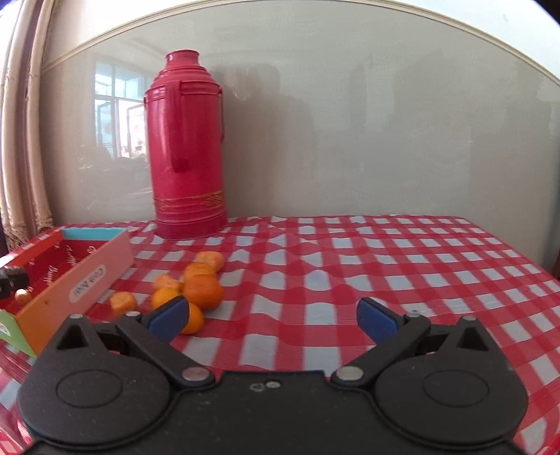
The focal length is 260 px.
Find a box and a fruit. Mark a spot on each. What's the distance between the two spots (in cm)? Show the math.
Box: pixel (65, 253), depth ~ 35.9 cm
Fruit: pixel (203, 291), depth ~ 24.3 cm
Offset across the image ~ 30.6 cm
Depth offset = 35.9 - 24.3 = 11.6 cm
Straight-line distance = sqrt(offset across the image**2 + depth offset**2) = sqrt(30.6**2 + 11.6**2) = 32.7 cm
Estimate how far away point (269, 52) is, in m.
0.466
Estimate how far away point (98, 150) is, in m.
0.559
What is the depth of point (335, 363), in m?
0.189
